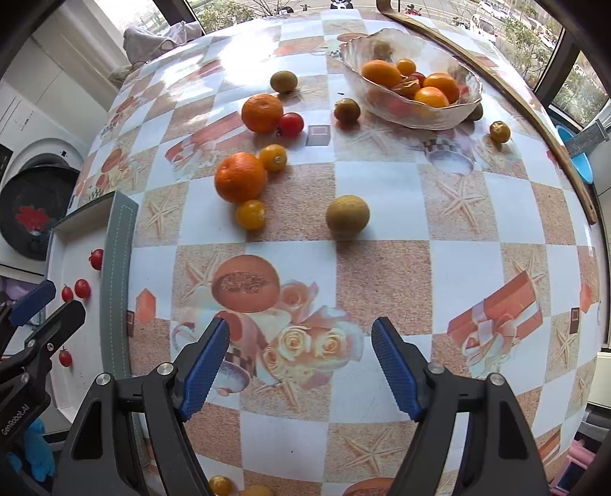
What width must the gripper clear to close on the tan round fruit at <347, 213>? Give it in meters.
about 0.028 meters
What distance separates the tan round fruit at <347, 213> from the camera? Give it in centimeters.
about 13.4 centimeters
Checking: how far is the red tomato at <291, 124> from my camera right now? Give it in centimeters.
about 16.6 centimeters
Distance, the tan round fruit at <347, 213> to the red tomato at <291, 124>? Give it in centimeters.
about 9.4 centimeters
